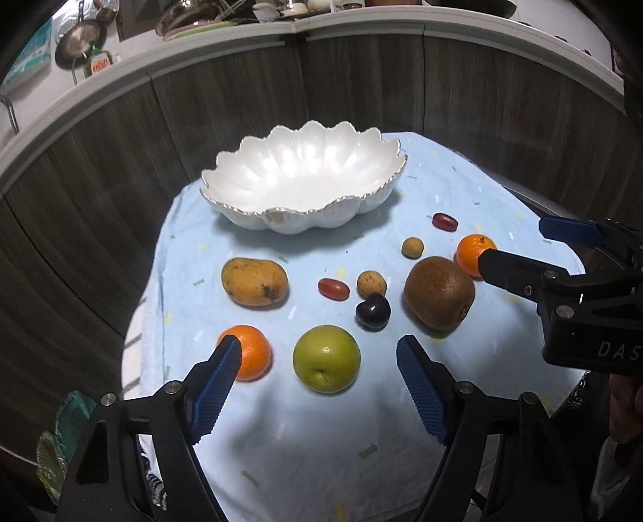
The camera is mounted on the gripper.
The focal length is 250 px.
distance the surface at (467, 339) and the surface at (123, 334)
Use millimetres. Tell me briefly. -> About 737 mm.
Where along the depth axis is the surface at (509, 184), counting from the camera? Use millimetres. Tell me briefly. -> 429 mm.
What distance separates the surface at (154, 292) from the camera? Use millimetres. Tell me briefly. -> About 253 mm.
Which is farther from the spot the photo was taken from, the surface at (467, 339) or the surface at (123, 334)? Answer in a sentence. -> The more distant is the surface at (123, 334).
